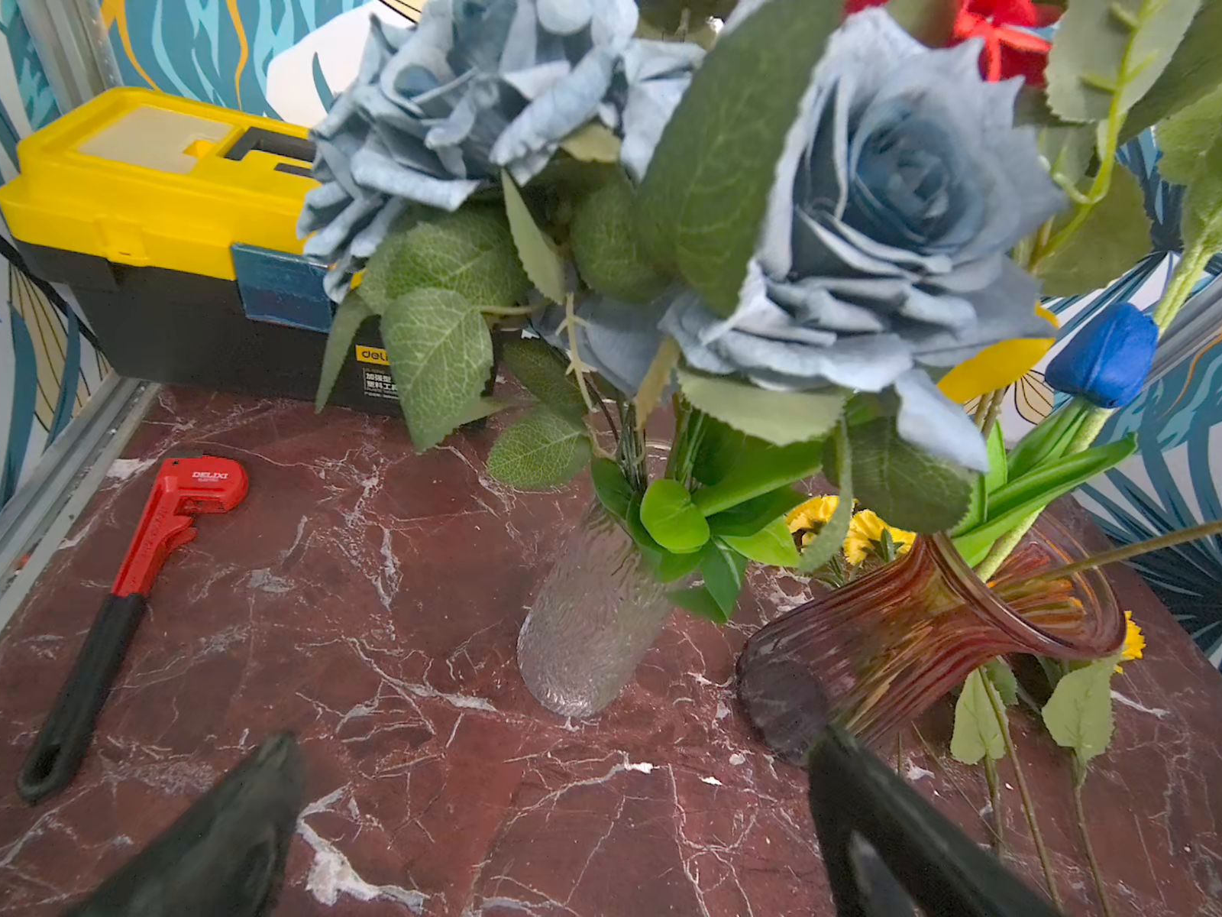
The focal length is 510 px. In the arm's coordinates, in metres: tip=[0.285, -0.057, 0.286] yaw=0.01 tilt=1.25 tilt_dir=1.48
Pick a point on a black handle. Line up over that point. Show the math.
Black handle: pixel (87, 688)
Going straight down, the gripper lands at: (418, 907)
Offset right in the picture ≈ -0.209 m
Offset up in the picture ≈ 0.089 m
Picture right, in the arm's axes = (cos(yaw), sin(yaw)) = (cos(0.01), sin(0.01)) = (1.000, 0.010)
Picture up, in the arm's axes = (-sin(yaw), cos(yaw)) = (-0.010, 1.000)
Move = offset right · picture right + offset up · picture up = -0.209 · (1.000, 0.010) + 0.089 · (-0.010, 1.000) = (-0.210, 0.087) m
New position = tip + move = (0.285, -0.057) + (-0.210, 0.087) = (0.075, 0.030) m
Distance to move = √((-0.210)² + 0.087²) = 0.227 m
Already lined up (within 0.02 m)? 0.227 ≥ 0.02, so no
